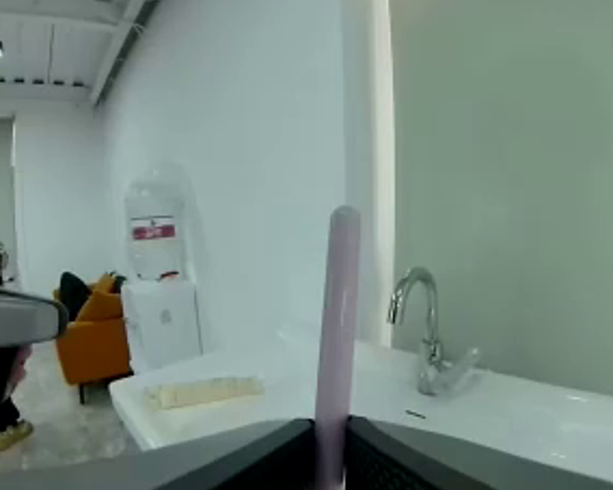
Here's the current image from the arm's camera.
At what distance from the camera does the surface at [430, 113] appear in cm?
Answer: 74.0 cm
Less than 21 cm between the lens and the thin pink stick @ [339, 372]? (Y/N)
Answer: Y
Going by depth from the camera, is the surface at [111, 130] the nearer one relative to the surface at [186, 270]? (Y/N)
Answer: N
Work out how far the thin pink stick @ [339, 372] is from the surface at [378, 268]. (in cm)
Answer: 76.4 cm
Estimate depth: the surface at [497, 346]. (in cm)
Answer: 64.0 cm
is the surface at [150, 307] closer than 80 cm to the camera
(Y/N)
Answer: N
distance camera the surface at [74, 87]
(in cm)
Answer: 328.3 cm
